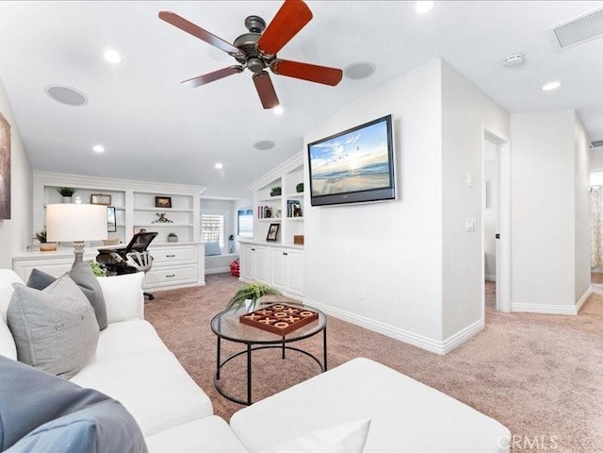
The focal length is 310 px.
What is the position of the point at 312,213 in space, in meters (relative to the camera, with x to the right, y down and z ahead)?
(0.14, -0.17, 4.11)

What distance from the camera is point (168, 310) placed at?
160 inches

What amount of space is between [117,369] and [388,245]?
2451 mm

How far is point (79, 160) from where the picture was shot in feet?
14.6

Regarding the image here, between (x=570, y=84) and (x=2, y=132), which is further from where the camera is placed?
(x=570, y=84)

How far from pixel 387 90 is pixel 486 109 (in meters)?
1.15

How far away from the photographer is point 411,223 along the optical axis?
290 cm

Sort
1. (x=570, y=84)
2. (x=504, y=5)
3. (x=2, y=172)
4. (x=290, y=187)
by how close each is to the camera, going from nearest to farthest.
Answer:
(x=504, y=5)
(x=2, y=172)
(x=570, y=84)
(x=290, y=187)

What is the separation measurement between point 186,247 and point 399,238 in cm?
405

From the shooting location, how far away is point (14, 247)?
3172mm

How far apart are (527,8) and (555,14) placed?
0.24 metres

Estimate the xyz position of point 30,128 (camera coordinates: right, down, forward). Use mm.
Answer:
(-3121, -1124, 3545)

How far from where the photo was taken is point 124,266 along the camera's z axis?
14.2ft

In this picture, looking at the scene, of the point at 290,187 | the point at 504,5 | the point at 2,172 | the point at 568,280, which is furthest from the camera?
the point at 290,187

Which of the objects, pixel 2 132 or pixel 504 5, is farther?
pixel 2 132

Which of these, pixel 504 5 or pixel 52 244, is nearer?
pixel 504 5

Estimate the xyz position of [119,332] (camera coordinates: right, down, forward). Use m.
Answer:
(-1.14, 0.66, 1.93)

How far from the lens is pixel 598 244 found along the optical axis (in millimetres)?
6129

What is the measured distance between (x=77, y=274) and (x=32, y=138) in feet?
9.59

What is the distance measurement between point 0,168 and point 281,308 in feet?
7.74

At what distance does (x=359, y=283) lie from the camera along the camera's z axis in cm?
341

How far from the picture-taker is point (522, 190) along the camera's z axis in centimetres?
386

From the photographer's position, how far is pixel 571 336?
2971 mm
